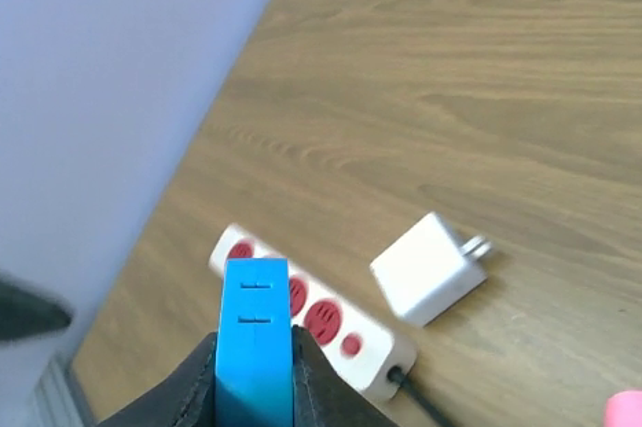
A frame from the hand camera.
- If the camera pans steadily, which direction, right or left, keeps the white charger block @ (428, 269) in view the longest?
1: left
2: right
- 2: right
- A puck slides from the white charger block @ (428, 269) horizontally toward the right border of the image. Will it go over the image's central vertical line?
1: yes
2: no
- 2: no
